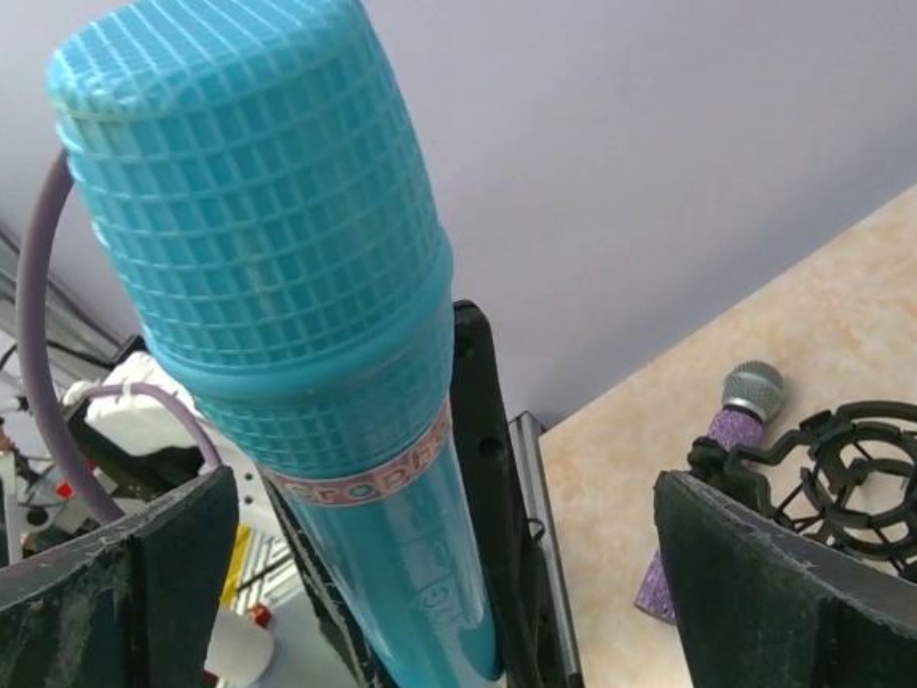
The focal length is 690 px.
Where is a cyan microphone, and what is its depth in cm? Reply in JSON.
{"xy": [236, 126], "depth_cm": 7.1}
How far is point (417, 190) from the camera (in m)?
0.088
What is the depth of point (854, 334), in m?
0.599
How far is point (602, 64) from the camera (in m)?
0.634
